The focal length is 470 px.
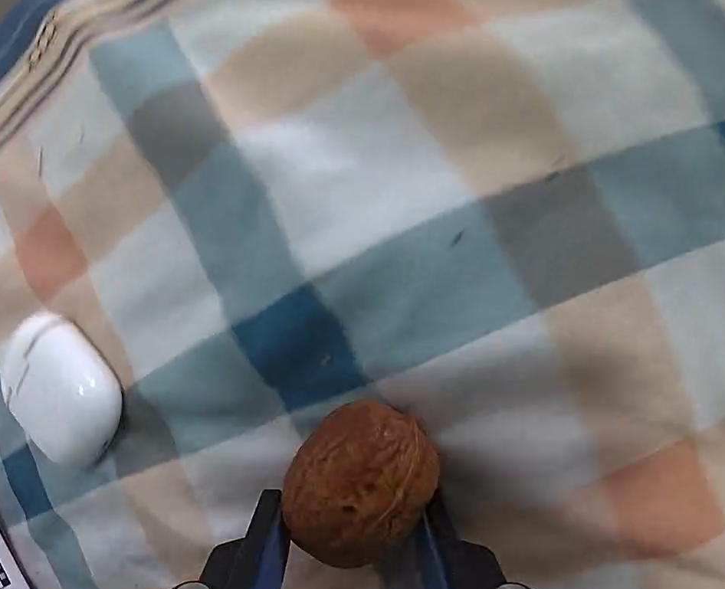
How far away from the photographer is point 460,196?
0.108m

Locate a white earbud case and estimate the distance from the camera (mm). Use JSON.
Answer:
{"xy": [63, 392], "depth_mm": 131}

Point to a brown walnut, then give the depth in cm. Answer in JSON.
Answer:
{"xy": [362, 481], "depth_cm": 9.5}

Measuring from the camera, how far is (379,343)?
115mm

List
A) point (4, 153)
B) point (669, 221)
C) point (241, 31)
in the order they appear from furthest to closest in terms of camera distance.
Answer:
1. point (4, 153)
2. point (241, 31)
3. point (669, 221)

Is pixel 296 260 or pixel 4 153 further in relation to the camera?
pixel 4 153

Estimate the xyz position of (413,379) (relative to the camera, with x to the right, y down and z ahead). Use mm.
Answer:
(12, 20, 113)

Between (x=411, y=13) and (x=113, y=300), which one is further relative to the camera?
(x=113, y=300)

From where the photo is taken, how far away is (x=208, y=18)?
0.121 metres

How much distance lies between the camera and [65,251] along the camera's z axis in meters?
0.138

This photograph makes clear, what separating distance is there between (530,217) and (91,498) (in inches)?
6.68

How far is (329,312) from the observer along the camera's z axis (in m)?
0.117

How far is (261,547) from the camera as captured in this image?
0.082 m

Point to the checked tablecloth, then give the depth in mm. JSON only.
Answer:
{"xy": [507, 209], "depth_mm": 106}

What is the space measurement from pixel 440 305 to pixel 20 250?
0.151 meters

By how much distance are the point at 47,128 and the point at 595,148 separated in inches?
6.81

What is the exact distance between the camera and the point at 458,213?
0.109 m

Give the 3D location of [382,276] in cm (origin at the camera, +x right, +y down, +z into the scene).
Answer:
(0.5, -0.4, 11.4)

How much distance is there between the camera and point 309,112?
0.381 feet

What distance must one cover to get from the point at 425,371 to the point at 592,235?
0.052 meters
